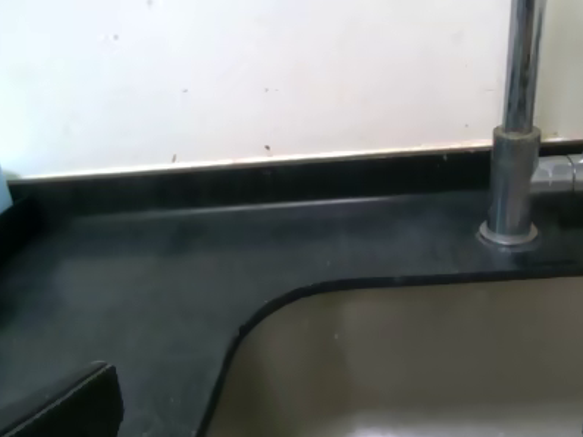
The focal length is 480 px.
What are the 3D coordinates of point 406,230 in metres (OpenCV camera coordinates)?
(0.107, 0.012, 0.436)

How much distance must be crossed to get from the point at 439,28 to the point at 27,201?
444 mm

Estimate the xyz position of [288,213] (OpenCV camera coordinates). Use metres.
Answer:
(-0.001, -0.005, 0.495)

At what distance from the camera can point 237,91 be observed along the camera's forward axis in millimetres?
477

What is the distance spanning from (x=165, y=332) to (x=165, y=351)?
0.021 metres

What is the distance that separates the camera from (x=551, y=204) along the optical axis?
0.439 metres

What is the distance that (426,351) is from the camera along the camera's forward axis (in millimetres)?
404

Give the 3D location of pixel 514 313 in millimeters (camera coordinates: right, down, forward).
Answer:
(186, 79, 378)

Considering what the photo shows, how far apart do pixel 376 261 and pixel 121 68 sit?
0.302 meters

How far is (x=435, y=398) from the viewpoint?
0.426 m

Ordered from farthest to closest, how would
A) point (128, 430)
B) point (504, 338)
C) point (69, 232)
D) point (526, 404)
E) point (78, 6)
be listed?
point (69, 232) > point (78, 6) > point (526, 404) > point (504, 338) > point (128, 430)

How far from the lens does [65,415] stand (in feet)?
0.276

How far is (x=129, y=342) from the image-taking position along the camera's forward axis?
1.191 feet

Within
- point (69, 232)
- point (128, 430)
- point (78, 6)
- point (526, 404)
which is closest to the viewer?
point (128, 430)

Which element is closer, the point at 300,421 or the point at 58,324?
the point at 58,324

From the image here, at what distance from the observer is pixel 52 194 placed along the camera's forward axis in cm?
53.6

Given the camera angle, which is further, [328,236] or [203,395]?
[328,236]

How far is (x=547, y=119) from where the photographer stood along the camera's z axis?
0.453m

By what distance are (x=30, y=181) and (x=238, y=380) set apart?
0.339 m

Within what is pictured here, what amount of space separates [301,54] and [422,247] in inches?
8.25

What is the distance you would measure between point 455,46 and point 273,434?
1.240ft

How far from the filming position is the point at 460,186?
0.476 m

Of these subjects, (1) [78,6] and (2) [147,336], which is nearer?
(2) [147,336]
